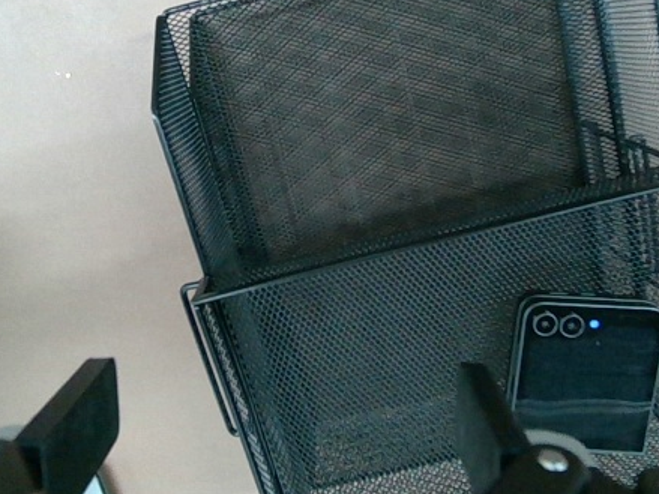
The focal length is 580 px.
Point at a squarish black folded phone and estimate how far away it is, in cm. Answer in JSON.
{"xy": [590, 371], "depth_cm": 29.1}
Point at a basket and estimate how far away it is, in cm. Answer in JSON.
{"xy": [418, 104], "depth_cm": 40.1}
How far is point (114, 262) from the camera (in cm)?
42.4
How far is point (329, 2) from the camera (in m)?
0.39
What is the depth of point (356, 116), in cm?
40.2
